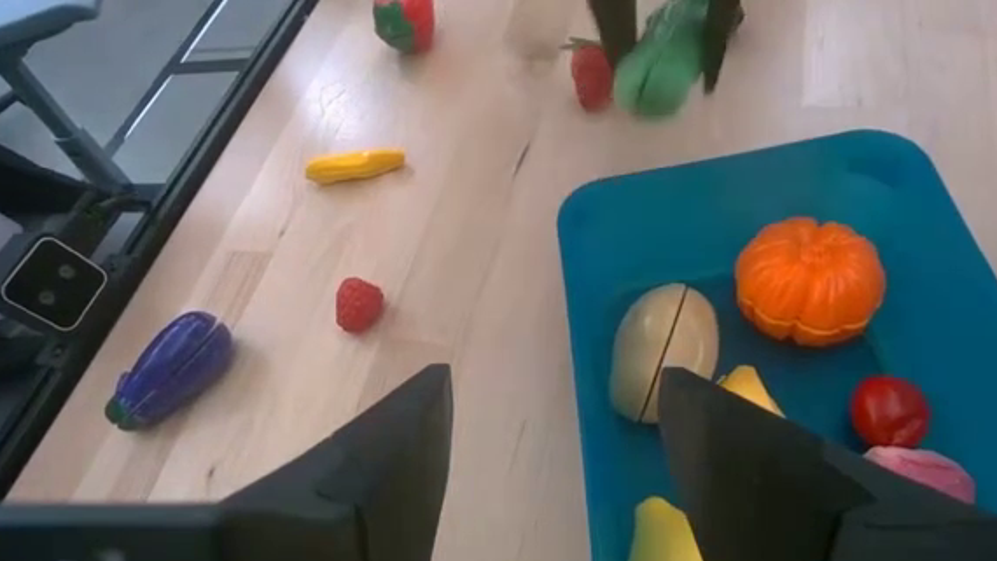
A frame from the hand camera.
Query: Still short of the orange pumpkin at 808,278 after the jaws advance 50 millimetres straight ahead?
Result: Yep.
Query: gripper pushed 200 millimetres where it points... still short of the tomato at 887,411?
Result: Nope.
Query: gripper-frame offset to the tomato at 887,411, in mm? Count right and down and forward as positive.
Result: [128, 48, 81]
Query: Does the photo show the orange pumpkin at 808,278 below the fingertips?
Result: Nope.
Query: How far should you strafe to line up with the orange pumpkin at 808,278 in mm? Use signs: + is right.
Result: 103
